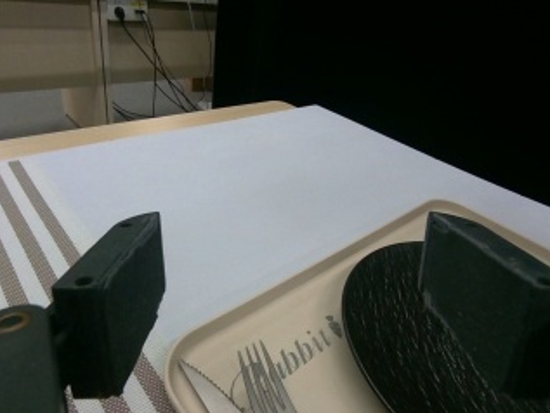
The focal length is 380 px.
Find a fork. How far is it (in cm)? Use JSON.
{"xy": [257, 377], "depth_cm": 23.3}
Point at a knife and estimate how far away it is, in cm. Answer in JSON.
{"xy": [203, 386], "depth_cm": 22.3}
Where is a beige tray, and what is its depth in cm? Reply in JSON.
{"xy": [288, 316], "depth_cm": 27.7}
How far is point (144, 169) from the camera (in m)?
0.43
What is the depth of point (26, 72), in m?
0.87
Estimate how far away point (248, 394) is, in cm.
22.3
